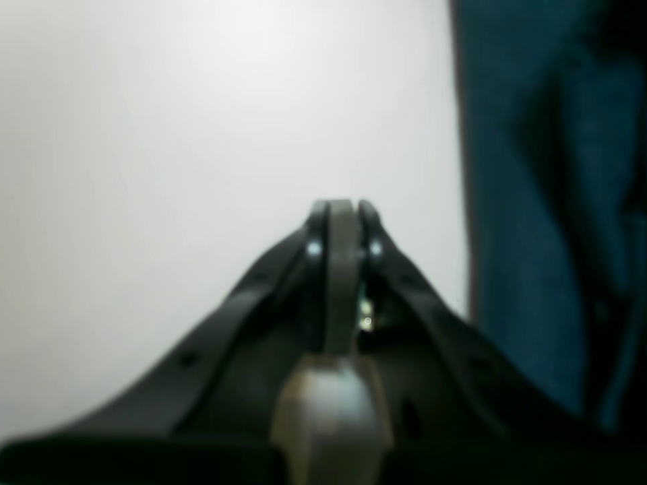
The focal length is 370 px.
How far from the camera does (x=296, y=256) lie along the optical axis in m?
0.093

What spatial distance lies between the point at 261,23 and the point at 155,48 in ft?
0.104

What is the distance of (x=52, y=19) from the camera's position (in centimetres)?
10.5

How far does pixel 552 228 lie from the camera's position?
0.431ft

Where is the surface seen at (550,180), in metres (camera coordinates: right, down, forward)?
(0.081, -0.022, 0.129)

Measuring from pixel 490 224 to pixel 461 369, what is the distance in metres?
0.079

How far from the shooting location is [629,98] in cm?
12.3

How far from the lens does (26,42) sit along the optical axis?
105 millimetres

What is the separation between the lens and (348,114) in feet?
0.382

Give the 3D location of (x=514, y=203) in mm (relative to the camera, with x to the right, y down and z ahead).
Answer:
(67, -14, 127)

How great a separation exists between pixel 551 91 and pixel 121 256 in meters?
0.151

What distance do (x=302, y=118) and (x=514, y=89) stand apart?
0.073m

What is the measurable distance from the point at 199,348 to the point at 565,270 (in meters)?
0.132

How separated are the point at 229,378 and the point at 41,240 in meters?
0.087

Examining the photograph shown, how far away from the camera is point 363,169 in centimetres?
11.9

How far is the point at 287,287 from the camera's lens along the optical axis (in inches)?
3.40

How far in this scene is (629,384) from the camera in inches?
5.36

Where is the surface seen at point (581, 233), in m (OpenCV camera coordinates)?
(0.094, -0.003, 0.130)
